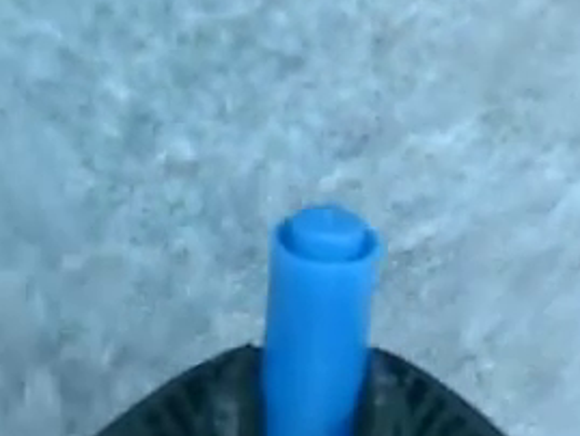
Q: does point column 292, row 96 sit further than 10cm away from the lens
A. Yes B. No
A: A. Yes
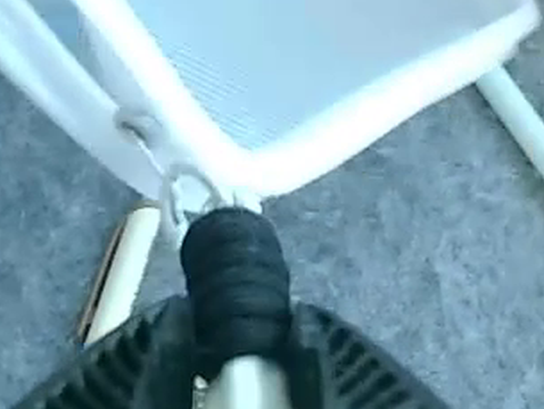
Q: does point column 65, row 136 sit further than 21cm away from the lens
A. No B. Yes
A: B. Yes
